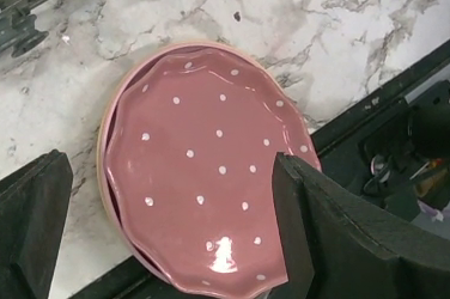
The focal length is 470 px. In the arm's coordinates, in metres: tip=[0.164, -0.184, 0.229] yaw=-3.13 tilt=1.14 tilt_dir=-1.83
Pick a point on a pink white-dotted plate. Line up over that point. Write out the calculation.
Pink white-dotted plate: at (206, 172)
Spot straight below the gripper: (28, 184)
Error right in the image ≈ 0.129 m
Error up in the image ≈ 0.012 m
Image right, in the arm's axes = (cos(yaw), sin(yaw)) = (cos(-3.13), sin(-3.13)) = (-1.000, -0.012)
Image up, in the arm's axes = (-sin(yaw), cos(yaw)) = (0.012, -1.000)
Move = error right × image right + error up × image up = 0.129 × (-1.000, -0.012) + 0.012 × (0.012, -1.000) = (-0.129, -0.014) m
Goal = tip + move = (0.164, -0.184) + (-0.129, -0.014) = (0.035, -0.198) m
Distance to move = √((-0.129)² + (-0.014)²) = 0.130 m
Lined up already (within 0.02 m)? 0.130 ≥ 0.02, so no
